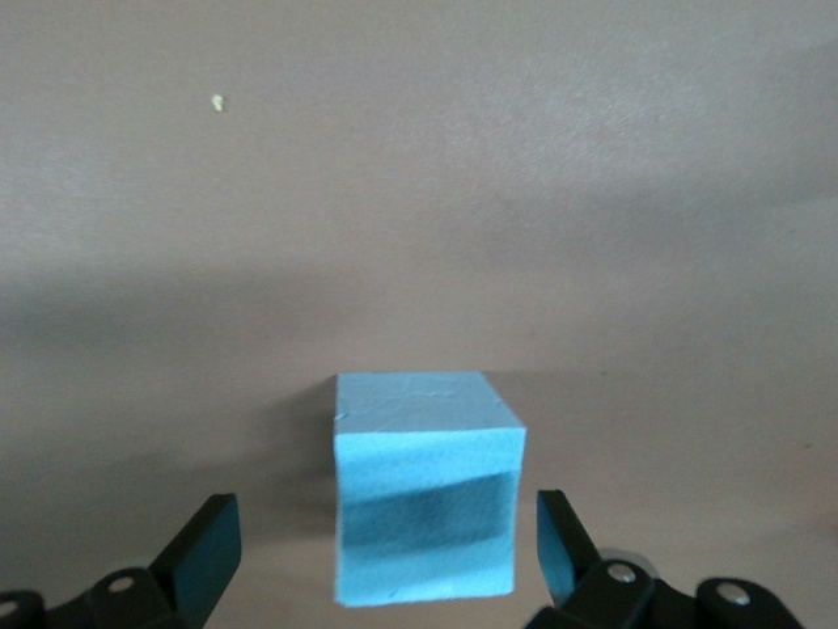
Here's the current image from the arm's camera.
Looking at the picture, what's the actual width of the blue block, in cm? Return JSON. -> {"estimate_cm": 5.4}
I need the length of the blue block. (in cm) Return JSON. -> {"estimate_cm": 8.0}
